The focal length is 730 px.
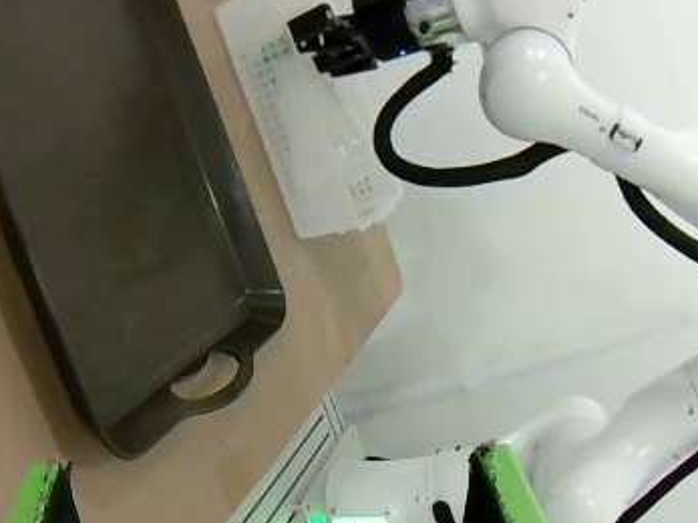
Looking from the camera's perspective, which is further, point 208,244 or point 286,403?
point 286,403

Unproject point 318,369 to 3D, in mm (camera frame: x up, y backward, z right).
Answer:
(-112, -756, -30)

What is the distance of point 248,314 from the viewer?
2.084ft

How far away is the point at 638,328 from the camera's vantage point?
1.667 metres

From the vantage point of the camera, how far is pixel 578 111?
0.650m

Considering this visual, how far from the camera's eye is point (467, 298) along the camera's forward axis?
5.774 feet

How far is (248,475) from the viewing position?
57.6cm

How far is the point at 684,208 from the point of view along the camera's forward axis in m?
0.653

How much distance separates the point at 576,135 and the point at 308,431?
60.4 centimetres

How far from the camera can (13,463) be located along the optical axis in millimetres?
355

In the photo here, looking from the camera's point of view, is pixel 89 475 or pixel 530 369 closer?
pixel 89 475

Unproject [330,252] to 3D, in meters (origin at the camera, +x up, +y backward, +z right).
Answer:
(0.011, -0.864, -0.021)

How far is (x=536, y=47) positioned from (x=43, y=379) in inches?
20.53

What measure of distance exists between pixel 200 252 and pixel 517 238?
3.953 feet

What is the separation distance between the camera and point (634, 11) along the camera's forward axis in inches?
56.12

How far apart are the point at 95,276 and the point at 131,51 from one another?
0.214 meters

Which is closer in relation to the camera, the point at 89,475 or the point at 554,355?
the point at 89,475

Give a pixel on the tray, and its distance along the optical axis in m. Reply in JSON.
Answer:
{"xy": [105, 169], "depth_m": 0.496}
